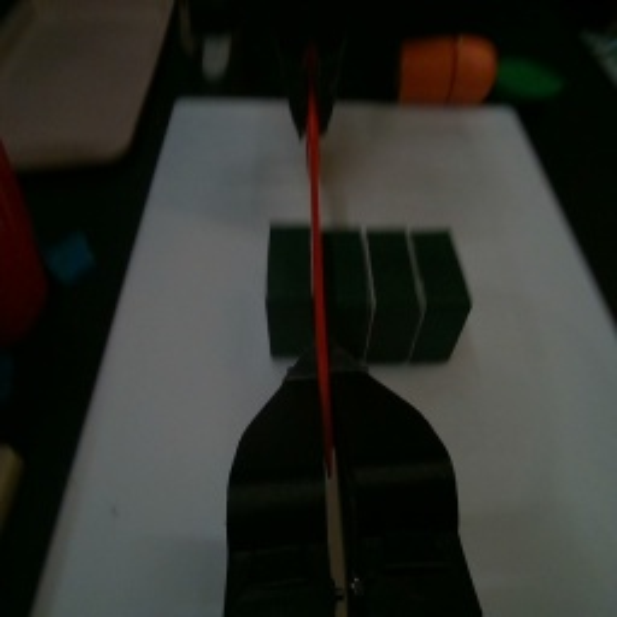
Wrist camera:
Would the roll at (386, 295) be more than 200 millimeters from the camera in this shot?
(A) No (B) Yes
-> A
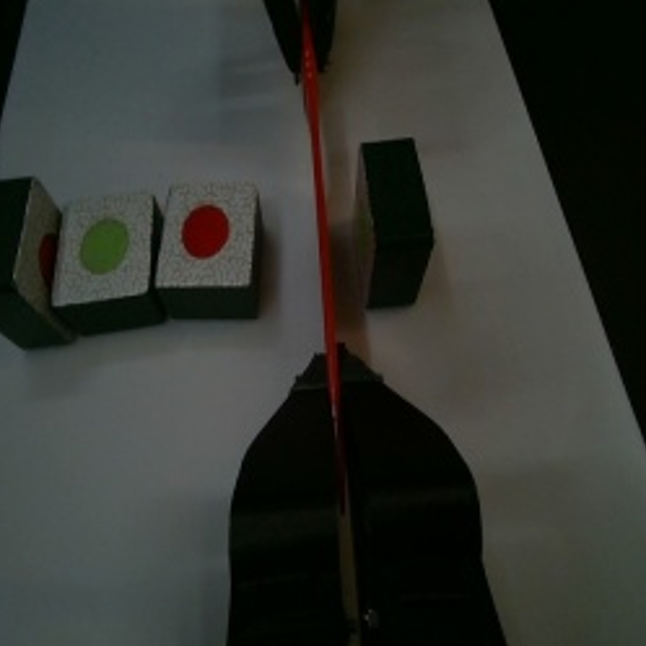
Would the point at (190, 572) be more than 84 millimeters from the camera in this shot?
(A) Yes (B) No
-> A
